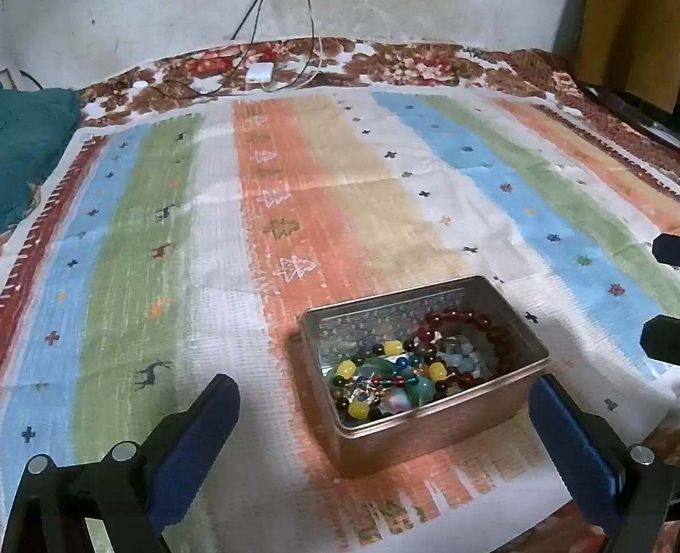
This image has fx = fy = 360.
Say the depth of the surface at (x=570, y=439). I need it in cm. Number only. 7.2
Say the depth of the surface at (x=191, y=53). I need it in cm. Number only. 89.2
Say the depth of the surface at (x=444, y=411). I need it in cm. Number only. 18.1
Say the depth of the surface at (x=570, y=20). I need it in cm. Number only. 101.0
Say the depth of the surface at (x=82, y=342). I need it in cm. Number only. 27.7
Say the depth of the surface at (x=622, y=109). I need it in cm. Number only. 89.6
